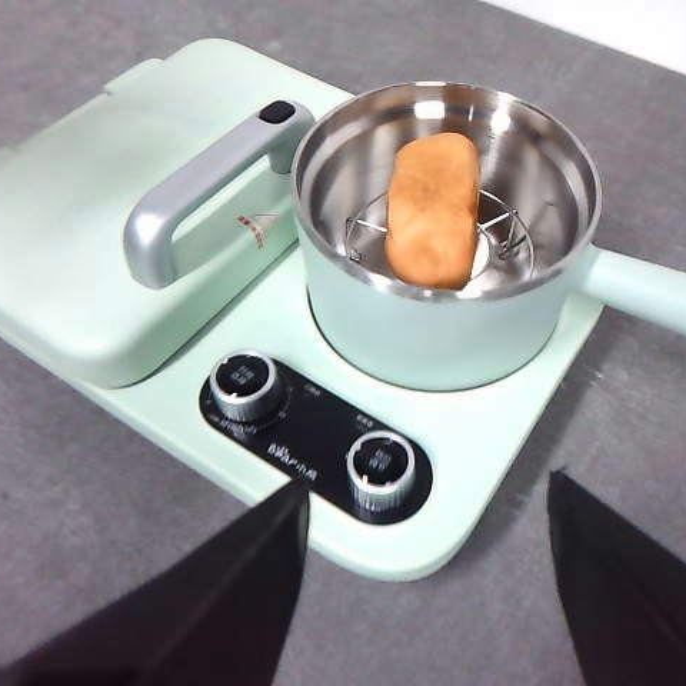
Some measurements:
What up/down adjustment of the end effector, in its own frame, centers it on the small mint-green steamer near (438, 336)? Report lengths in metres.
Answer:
Go 0.04 m down.
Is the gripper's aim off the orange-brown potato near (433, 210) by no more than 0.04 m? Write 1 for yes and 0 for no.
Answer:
1
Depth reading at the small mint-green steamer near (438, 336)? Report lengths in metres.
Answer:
It's about 0.31 m away.
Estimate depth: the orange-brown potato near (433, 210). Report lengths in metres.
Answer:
Roughly 0.32 m from the viewpoint.
